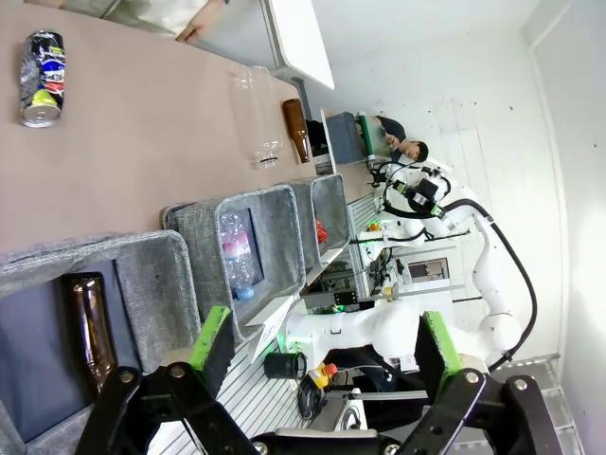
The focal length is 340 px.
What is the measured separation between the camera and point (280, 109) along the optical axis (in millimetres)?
995

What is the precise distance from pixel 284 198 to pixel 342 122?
1.388 meters

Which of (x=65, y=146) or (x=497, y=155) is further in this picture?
(x=497, y=155)

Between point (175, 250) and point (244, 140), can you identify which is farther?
point (244, 140)

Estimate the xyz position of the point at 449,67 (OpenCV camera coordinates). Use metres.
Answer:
(1.227, -1.559, 2.568)

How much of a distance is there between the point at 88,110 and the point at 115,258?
20.4 cm

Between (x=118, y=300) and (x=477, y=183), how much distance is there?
9.762ft

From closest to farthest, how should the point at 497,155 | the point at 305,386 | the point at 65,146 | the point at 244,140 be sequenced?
the point at 65,146 < the point at 244,140 < the point at 305,386 < the point at 497,155

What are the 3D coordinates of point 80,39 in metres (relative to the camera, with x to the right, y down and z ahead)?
(-0.325, -0.290, 0.341)

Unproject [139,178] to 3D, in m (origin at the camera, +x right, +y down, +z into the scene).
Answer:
(-0.249, -0.097, 0.451)

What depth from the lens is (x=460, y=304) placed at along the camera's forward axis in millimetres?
3006

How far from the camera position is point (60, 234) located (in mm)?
322

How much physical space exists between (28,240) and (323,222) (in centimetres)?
88.6

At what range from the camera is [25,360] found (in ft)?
0.839

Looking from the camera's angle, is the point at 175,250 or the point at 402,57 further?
the point at 402,57

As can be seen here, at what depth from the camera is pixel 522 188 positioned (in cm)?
258.5

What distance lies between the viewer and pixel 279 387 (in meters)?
0.983

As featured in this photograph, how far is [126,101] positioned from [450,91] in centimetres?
289.2

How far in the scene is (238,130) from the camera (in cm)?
74.4

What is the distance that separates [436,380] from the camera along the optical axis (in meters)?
0.109

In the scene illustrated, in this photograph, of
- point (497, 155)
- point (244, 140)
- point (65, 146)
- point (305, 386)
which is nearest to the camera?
point (65, 146)

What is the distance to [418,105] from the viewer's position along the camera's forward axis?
108.98 inches

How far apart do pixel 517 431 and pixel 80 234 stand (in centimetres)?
44.1
